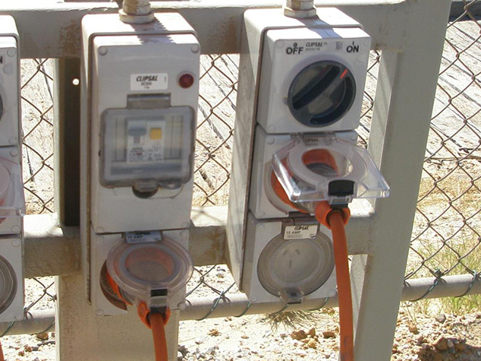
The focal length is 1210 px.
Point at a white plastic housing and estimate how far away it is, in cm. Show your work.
Location: (251, 98)
Opposite edges: (231, 256), (291, 18)
Size in the image = √((291 − 231)² + (256 − 18)²) = 245 px
Physical size ≈ 23.8 cm
Distance from the camera = focal length × physical size ÷ size in the image = 1210 × 23.8 ÷ 245 = 117.5 cm
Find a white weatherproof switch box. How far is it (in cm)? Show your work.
Location: (136, 136)
Opposite edges: (116, 311), (156, 15)
Size in the image = √((156 − 116)² + (311 − 15)²) = 299 px
Physical size ≈ 27.3 cm
Distance from the camera = focal length × physical size ÷ size in the image = 1210 × 27.3 ÷ 299 = 110.5 cm
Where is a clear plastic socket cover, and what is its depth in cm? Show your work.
Location: (327, 170)
Opposite edges: (273, 160), (387, 182)
Size in the image = √((387 − 273)² + (182 − 160)²) = 116 px
Physical size ≈ 11.0 cm
Distance from the camera = focal length × physical size ÷ size in the image = 1210 × 11.0 ÷ 116 = 114.7 cm
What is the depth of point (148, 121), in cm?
110.6
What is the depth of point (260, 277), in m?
1.210
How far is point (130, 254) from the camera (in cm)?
115.3
